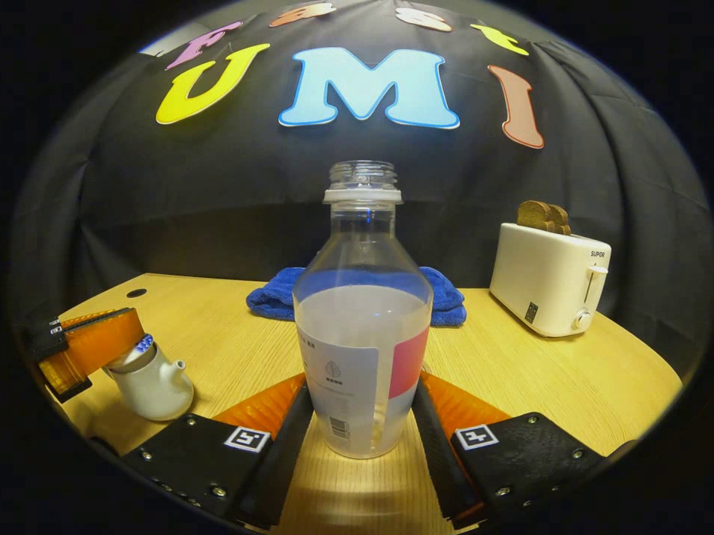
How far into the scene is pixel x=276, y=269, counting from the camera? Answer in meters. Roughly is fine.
0.46m
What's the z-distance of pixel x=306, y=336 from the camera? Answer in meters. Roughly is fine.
0.08m
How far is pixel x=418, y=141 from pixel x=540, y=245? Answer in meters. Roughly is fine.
0.29m
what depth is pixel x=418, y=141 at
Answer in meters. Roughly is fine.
0.36m
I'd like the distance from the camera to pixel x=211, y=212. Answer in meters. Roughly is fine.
0.41m
